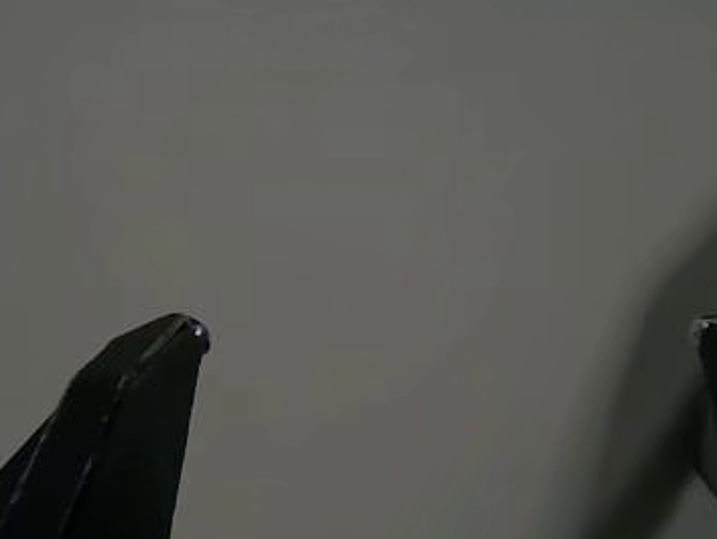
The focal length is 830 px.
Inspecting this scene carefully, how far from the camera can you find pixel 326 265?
32.5 centimetres

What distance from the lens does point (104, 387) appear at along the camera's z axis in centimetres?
8.7

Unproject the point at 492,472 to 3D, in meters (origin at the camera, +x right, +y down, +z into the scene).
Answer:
(0.048, 0.072, 0.295)

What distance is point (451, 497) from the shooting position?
0.943 ft

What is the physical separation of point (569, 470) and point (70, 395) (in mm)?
249

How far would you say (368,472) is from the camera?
283 millimetres

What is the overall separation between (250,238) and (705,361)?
0.24 metres

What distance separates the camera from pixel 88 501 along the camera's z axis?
0.251 ft

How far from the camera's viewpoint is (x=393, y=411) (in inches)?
11.57

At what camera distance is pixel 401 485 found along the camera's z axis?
0.28m

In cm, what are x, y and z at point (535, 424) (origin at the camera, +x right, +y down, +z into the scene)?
(6.6, 5.7, 30.8)

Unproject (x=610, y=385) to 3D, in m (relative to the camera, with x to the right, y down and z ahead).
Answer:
(0.099, 0.045, 0.322)

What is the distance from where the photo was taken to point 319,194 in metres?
0.35

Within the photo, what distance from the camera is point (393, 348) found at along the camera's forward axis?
1.008 feet
